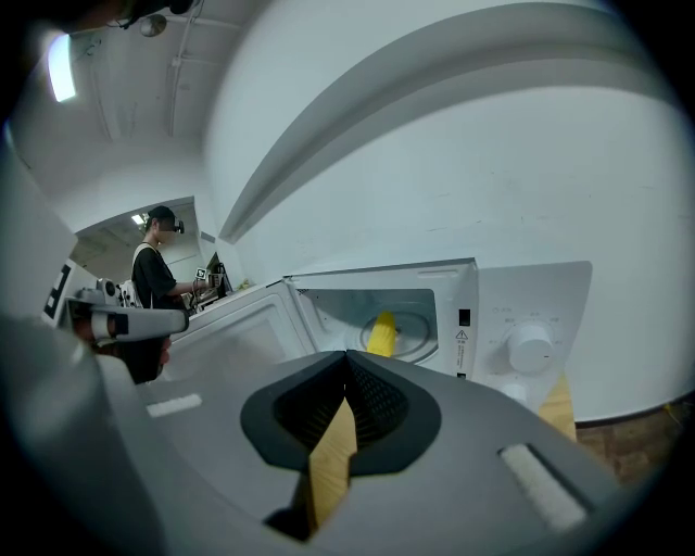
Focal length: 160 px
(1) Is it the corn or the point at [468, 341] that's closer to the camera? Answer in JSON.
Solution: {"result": "point at [468, 341]"}
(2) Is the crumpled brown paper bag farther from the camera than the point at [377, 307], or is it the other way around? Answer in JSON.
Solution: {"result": null}
